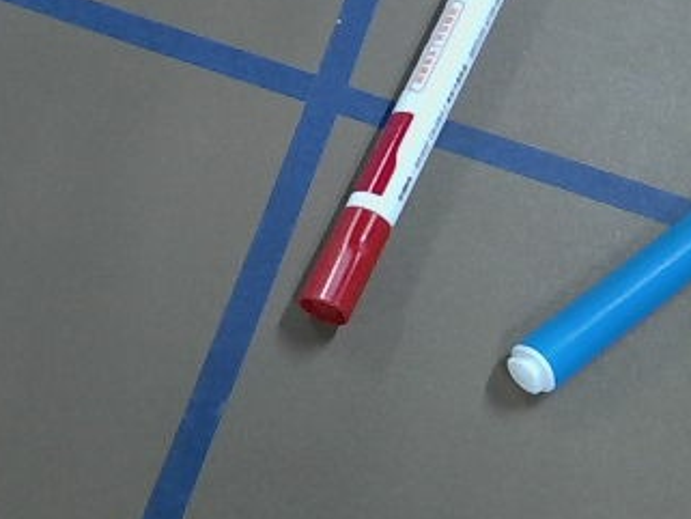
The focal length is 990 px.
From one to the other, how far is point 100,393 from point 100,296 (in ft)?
0.092

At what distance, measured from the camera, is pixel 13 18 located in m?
0.301

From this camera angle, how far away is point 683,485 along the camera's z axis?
0.279 m

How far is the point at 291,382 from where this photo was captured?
0.898 ft

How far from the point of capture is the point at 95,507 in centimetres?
25.4

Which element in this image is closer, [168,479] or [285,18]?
[168,479]

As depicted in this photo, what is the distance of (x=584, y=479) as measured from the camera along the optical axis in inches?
10.86

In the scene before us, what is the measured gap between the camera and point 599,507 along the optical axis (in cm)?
27.4

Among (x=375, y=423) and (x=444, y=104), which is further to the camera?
(x=444, y=104)

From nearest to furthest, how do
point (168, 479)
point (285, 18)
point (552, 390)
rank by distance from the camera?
point (168, 479), point (552, 390), point (285, 18)

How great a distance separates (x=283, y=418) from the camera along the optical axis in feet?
0.885

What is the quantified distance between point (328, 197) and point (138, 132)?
59 millimetres

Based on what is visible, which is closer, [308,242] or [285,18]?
[308,242]

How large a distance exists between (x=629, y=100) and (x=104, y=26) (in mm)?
162

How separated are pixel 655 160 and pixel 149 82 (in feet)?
0.502

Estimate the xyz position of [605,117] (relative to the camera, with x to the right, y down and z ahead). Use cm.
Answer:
(7.7, -4.2, 31.6)

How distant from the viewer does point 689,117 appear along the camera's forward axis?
32.0 cm

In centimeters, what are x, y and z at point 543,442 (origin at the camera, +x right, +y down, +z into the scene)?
(5.4, 5.0, 27.8)

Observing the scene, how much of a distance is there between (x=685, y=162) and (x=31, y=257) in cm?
19.5

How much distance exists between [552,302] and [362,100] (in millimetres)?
82

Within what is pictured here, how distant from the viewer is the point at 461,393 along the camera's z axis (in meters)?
0.279

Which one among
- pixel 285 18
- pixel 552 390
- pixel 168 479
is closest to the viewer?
pixel 168 479

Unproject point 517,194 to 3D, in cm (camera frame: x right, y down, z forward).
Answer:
(5.0, -1.9, 30.3)
